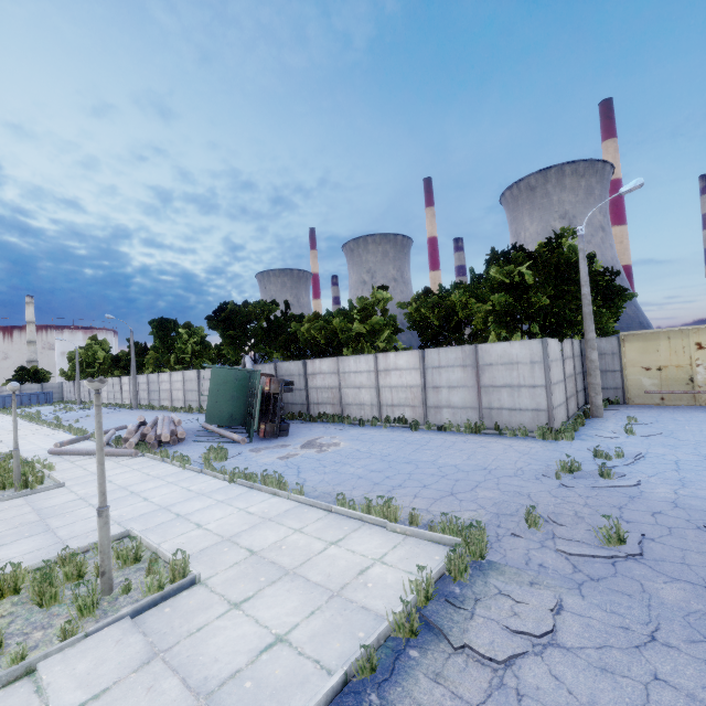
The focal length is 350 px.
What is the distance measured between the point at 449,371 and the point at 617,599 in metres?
12.4

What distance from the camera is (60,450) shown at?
16.3 metres

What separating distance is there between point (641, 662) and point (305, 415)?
62.1 ft

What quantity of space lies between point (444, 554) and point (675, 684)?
2976 mm

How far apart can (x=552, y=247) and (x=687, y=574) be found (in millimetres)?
19162

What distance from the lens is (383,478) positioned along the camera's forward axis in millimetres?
9977

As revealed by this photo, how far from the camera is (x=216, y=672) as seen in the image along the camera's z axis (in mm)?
3896

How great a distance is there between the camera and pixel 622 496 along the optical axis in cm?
763

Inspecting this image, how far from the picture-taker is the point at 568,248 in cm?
2403

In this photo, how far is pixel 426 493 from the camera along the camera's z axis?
861cm

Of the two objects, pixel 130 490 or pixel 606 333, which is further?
pixel 606 333

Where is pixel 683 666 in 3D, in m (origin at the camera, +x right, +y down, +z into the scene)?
(3.34, 3.17, 3.56)

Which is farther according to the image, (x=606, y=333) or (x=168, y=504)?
(x=606, y=333)

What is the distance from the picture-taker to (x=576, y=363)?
19016mm

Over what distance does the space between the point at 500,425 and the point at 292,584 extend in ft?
39.7

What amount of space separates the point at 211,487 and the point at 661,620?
32.5ft

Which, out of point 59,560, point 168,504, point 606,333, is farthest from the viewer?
point 606,333

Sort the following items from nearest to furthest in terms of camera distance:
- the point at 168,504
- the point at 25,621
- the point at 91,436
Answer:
1. the point at 25,621
2. the point at 168,504
3. the point at 91,436

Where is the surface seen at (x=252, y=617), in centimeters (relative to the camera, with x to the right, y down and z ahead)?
(-135, 354, 473)

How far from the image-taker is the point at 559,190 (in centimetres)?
7888

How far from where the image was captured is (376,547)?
627 cm

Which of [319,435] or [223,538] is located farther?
[319,435]

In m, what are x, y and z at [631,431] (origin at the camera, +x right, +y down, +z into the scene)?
(10.05, 2.85, 12.73)
